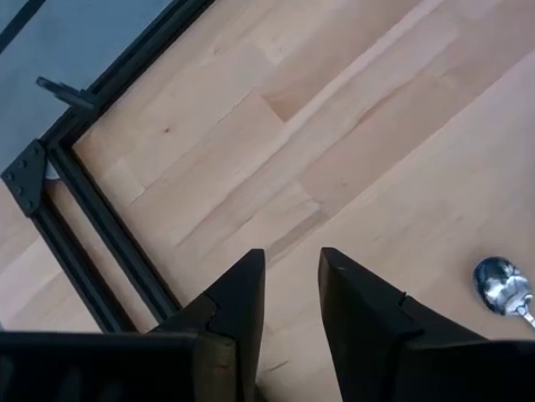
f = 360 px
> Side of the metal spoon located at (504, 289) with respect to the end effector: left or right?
Right.
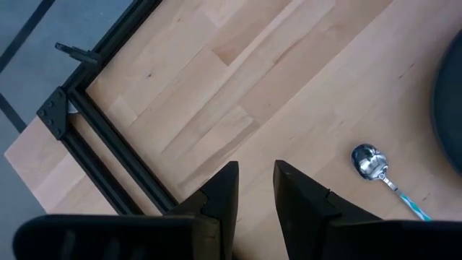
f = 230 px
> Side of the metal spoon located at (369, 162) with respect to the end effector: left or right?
Right.
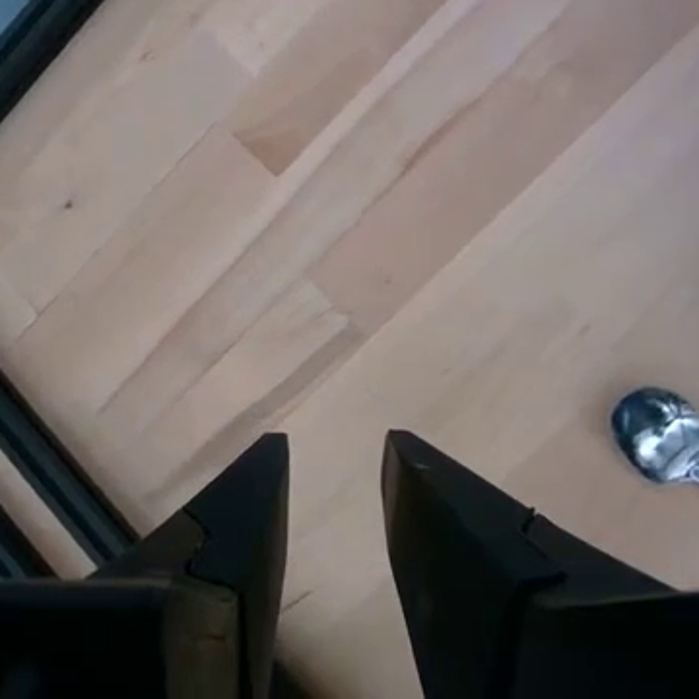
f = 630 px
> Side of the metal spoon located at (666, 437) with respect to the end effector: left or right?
Right.
